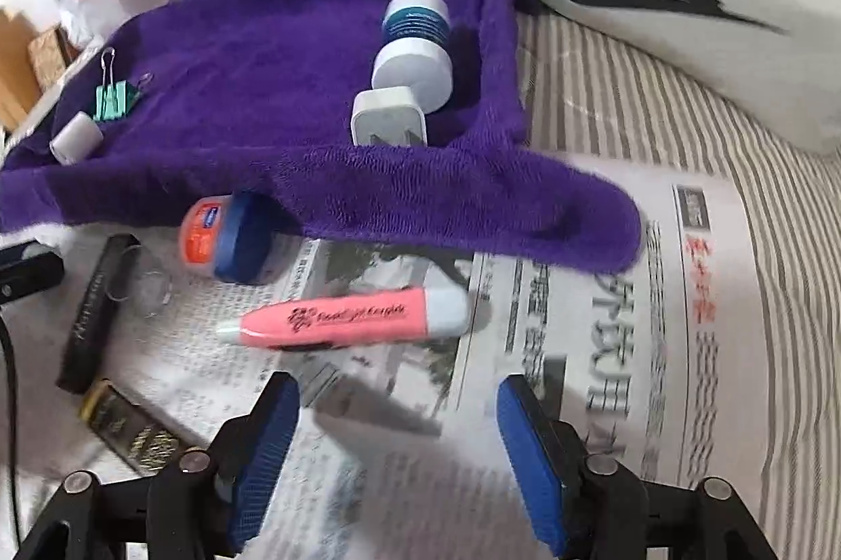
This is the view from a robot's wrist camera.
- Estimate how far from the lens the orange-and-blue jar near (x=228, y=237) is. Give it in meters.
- 0.145 m
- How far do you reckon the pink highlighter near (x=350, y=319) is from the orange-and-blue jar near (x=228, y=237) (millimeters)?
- 56 mm
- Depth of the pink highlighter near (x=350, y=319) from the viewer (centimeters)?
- 13.2 cm
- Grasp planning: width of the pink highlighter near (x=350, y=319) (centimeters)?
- 1.7 cm
